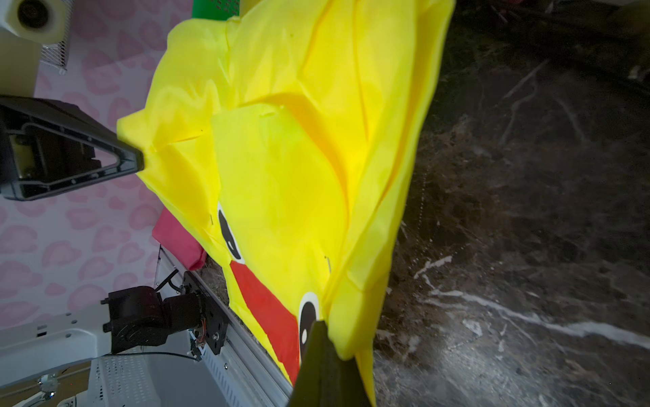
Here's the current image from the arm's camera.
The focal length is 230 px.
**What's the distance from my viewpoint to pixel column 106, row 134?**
17.1 centimeters

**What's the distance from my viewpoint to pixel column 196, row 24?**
15.2 centimeters

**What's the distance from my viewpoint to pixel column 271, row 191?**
13.6 centimeters

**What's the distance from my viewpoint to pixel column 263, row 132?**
12.9 centimeters

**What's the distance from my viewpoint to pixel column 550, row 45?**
16.5 centimeters

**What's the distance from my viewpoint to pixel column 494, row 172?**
18.1 centimeters

